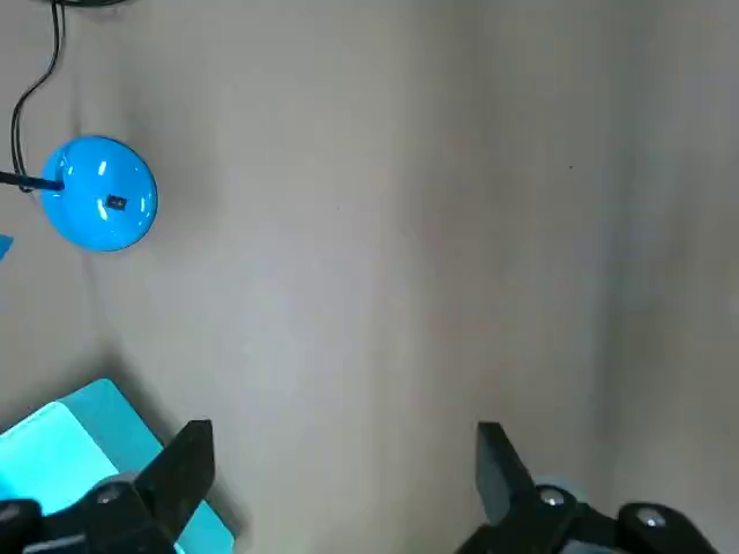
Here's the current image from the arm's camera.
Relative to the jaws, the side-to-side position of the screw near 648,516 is 6.5 centimeters to the right.
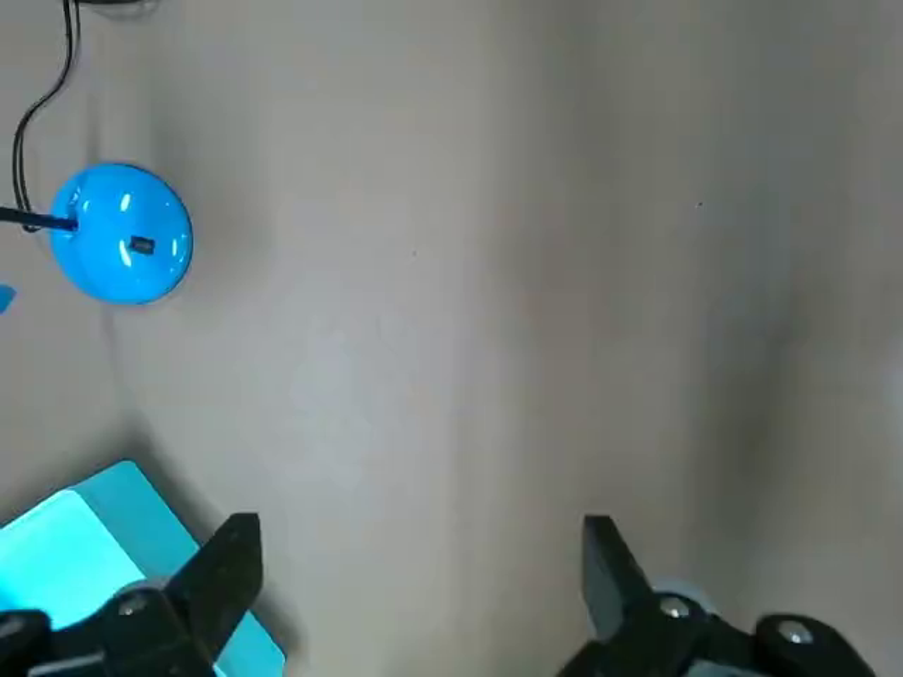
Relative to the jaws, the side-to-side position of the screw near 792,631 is 6.5 centimeters to the right.
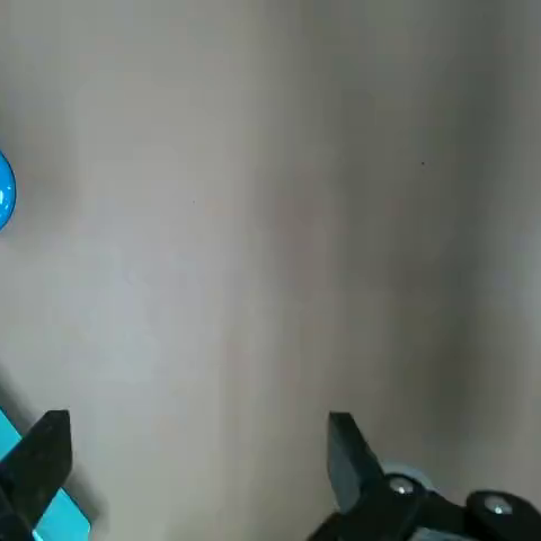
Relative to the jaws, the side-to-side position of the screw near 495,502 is 6.5 centimeters to the right.
